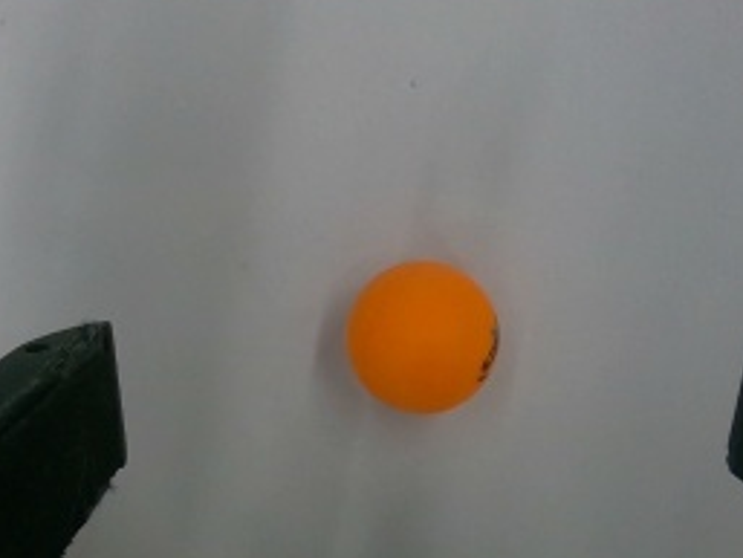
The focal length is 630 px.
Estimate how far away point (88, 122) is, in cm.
19.2
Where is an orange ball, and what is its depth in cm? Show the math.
Pixel: (423, 319)
Opposite edges: (422, 261), (422, 411)
Span in pixels = 411 − 261 = 150 px
True span ≈ 3.8 cm
Depth = focal length × true span ÷ span in pixels = 630 × 3.8 ÷ 150 = 16.0 cm
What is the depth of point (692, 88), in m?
0.180
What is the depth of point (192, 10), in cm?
18.9
